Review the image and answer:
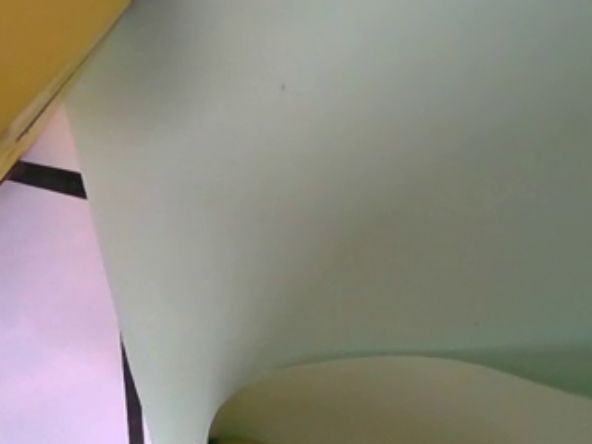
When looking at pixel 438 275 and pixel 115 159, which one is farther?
pixel 115 159

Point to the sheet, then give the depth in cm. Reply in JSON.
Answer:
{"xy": [434, 100], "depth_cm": 6.7}

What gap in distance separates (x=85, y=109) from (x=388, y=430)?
0.196ft

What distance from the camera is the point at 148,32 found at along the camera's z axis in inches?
3.51

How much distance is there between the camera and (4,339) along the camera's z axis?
136mm

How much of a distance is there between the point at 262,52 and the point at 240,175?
14 millimetres

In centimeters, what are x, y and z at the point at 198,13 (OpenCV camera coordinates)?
(-1.1, -2.4, 8.3)

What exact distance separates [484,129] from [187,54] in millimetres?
38

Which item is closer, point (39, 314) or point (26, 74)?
point (26, 74)

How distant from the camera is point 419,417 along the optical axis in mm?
75

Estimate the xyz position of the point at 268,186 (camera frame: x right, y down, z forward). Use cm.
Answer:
(-0.3, -0.4, 8.2)

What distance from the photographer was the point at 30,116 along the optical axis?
0.229 ft

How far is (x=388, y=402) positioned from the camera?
3.02 inches

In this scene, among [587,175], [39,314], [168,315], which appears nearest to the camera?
[587,175]

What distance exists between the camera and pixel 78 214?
0.109m

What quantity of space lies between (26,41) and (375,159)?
0.034 metres

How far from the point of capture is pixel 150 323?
10.2 centimetres

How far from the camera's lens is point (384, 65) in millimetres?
69
